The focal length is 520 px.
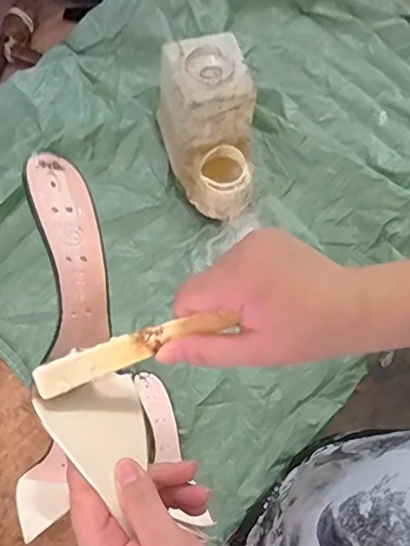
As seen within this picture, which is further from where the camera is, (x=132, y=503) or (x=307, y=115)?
(x=307, y=115)

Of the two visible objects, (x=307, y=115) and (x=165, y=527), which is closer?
(x=165, y=527)

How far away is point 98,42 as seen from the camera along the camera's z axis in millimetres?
840

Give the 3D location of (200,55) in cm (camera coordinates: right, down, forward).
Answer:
(-1.0, -27.2, 74.4)

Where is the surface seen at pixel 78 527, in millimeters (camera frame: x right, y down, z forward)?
(-71, 143, 266)

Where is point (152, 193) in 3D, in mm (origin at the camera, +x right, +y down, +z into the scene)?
(-79, -108, 775)

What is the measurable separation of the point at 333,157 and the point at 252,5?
0.289 metres

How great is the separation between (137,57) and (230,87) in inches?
8.51

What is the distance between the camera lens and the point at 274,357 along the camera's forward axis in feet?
1.034

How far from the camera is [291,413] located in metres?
0.668

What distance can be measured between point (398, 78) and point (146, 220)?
46.2cm

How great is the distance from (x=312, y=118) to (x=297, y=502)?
2.071ft

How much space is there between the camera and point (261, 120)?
0.829 metres

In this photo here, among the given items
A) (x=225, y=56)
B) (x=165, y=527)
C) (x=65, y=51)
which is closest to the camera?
(x=165, y=527)

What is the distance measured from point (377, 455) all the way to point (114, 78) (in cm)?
67.2

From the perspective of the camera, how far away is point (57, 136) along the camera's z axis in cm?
74.7

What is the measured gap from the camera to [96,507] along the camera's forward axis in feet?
0.898

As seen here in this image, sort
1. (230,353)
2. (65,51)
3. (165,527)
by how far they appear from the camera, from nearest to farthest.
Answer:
1. (165,527)
2. (230,353)
3. (65,51)

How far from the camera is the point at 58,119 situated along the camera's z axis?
2.497 ft

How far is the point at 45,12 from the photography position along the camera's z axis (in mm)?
887

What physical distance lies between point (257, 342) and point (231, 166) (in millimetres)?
488

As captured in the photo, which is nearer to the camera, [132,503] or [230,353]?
[132,503]

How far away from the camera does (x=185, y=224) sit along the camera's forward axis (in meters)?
0.766
